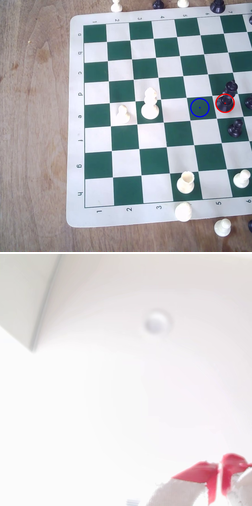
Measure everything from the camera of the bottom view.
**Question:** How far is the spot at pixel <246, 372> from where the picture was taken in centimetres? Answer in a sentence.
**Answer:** That's 62.7 cm.

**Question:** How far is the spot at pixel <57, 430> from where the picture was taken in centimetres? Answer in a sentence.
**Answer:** That's 66.6 cm.

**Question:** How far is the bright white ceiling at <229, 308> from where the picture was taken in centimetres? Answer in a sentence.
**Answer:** That's 65.5 cm.

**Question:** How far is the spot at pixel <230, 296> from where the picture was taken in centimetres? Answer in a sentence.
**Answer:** That's 65.9 cm.

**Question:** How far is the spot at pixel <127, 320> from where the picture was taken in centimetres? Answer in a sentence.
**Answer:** That's 68.1 cm.

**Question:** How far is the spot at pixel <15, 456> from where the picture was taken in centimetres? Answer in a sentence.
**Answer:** That's 67.4 cm.

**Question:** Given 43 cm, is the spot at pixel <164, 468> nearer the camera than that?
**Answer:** No

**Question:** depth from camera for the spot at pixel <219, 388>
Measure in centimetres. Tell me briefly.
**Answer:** Close to 62.9 cm.

